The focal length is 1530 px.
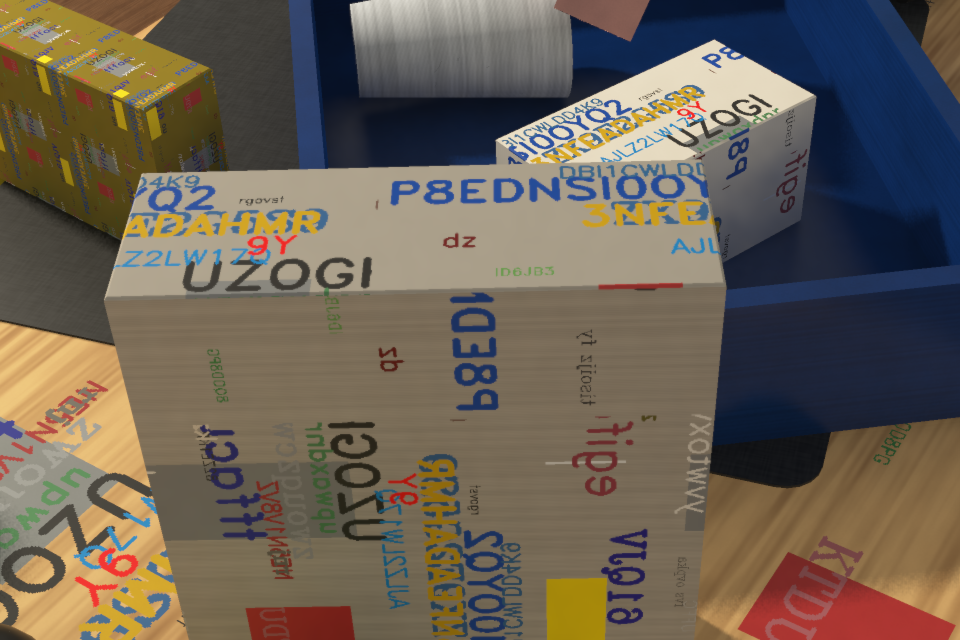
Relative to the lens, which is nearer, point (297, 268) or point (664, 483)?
point (297, 268)

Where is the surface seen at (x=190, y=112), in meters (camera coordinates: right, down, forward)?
(-0.134, -0.096, 0.708)

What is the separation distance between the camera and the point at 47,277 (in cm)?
74.3

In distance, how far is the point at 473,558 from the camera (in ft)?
1.568

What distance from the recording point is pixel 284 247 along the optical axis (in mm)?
425

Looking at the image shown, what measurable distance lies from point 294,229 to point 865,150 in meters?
0.448

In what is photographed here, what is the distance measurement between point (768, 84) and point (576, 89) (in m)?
0.160

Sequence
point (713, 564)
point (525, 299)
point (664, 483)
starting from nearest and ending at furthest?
point (525, 299), point (664, 483), point (713, 564)

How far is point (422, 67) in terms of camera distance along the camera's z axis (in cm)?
80.1

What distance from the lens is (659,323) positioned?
16.33 inches

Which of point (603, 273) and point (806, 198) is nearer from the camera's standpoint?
point (603, 273)

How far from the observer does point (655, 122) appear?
0.692 metres

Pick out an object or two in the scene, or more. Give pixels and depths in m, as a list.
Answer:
- cup [461,48]: 0.797 m

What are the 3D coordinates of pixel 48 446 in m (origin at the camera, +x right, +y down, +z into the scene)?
(-0.185, 0.054, 0.656)

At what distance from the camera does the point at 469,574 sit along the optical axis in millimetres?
483

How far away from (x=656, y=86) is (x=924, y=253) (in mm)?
151

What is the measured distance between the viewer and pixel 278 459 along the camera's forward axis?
45.0 centimetres

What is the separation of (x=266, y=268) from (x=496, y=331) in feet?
0.213
